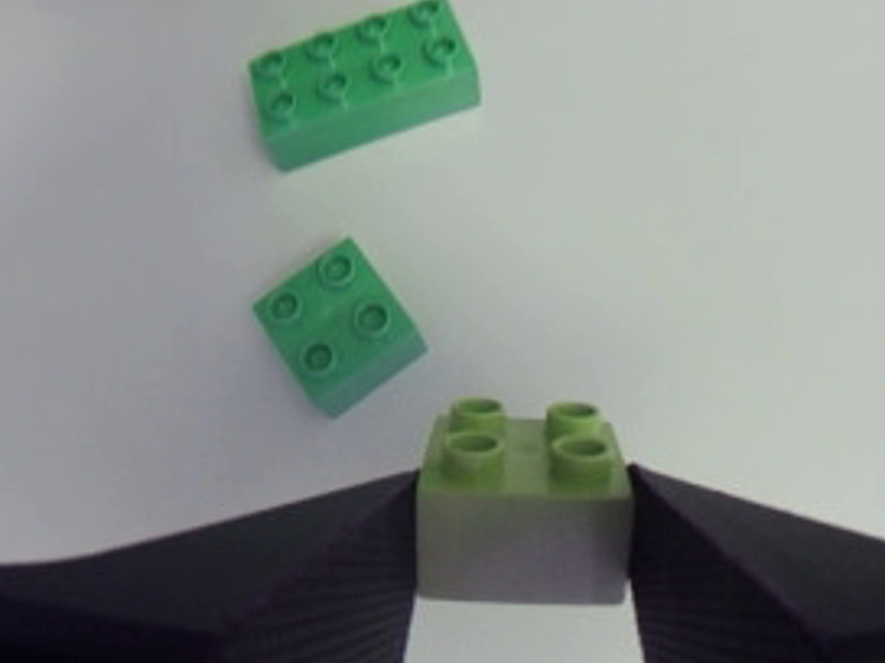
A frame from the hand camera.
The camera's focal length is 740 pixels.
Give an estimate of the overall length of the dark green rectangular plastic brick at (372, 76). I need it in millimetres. 62
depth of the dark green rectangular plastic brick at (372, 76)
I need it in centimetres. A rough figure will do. 20
